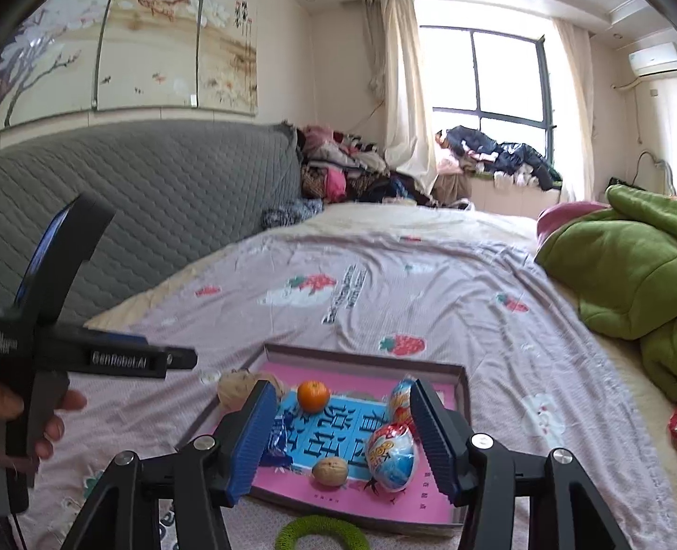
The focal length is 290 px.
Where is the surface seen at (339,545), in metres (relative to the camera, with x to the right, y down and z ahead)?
(-0.001, 0.225, 0.162)

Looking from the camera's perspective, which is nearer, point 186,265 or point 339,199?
point 186,265

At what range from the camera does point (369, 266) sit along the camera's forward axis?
73.9 cm

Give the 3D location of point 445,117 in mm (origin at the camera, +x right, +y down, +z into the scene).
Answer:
(1199, -1856, 2836)

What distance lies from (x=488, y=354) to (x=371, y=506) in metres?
0.303

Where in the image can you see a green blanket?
(649, 283)

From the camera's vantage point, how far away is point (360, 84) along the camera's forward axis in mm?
2360

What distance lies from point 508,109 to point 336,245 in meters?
3.160

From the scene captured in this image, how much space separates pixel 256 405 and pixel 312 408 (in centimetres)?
25.1

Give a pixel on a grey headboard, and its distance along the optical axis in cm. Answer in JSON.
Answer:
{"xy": [136, 207], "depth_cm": 74.3}

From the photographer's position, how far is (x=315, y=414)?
32.4cm

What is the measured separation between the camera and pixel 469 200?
2.504 meters

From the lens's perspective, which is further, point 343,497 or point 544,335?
point 544,335

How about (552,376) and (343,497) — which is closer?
(343,497)

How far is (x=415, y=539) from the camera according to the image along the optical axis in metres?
0.165

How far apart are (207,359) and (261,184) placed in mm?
1166

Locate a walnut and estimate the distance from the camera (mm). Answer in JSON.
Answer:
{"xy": [329, 471], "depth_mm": 220}

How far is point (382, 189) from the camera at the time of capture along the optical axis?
1.942 metres

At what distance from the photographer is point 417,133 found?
2.237m

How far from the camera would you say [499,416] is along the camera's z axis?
0.938 ft
